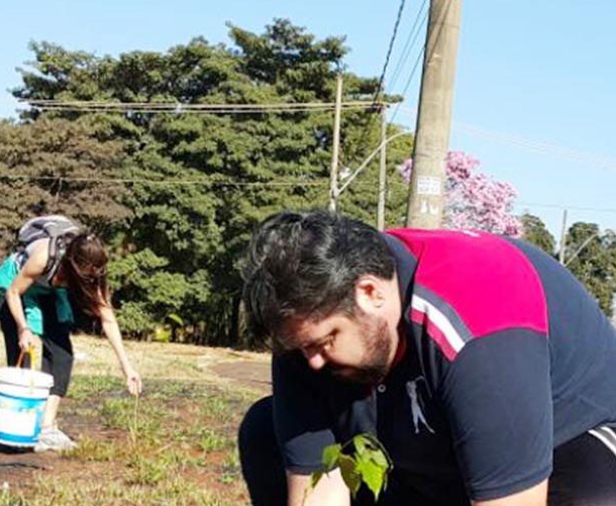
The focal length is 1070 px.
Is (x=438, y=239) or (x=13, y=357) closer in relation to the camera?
(x=438, y=239)

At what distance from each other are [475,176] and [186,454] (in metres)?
38.0

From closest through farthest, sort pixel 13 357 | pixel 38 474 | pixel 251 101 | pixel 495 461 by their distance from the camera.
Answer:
pixel 495 461, pixel 38 474, pixel 13 357, pixel 251 101

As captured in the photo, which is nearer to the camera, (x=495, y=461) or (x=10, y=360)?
(x=495, y=461)

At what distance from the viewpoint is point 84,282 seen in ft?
19.4

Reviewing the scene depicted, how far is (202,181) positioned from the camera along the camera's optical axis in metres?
34.9

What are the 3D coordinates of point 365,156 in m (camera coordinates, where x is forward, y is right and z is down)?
(41.20, 2.16, -3.65)

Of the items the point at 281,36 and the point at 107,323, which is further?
the point at 281,36

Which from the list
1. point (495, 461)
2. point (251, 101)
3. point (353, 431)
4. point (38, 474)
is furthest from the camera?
point (251, 101)

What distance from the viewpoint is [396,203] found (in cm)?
3780

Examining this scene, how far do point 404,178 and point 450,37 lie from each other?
109ft

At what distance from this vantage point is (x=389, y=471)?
2.65 metres

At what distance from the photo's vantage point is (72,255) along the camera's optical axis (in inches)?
230

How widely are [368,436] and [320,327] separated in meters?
0.36

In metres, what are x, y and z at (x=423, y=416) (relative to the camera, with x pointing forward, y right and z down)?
(2.36, 0.26, 0.36)

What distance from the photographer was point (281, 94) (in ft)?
119

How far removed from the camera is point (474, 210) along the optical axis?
43.1 meters

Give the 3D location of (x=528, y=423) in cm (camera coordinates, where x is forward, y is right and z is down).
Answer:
(210, 44, 34)

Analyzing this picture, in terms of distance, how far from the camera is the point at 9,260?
6.48 m

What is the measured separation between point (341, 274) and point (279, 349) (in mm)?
347

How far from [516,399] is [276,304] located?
51 centimetres

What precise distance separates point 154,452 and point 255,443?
360cm

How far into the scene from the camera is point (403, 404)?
94.1 inches
